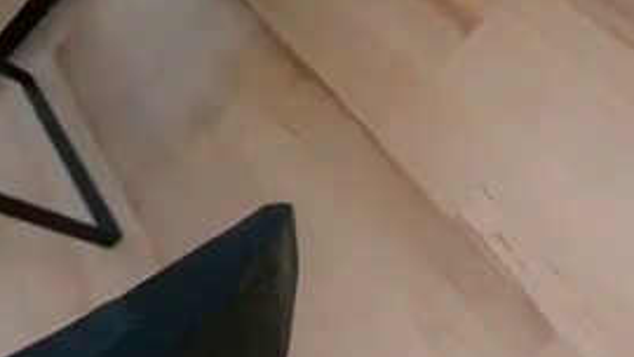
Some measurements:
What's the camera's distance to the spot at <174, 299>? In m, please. The spot at <174, 299> sits about 0.08 m away.
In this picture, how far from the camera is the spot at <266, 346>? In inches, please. It's about 4 in away.
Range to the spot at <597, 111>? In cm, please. The spot at <597, 111> sits about 33 cm away.
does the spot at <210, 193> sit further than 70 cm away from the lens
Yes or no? No.
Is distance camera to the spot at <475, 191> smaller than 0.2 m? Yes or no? No.
